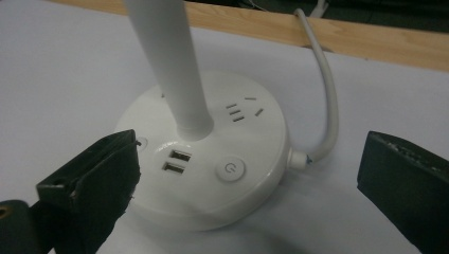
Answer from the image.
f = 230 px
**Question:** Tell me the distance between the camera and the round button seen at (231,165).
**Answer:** Roughly 13 cm.

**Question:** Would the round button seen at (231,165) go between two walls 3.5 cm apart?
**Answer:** Yes.

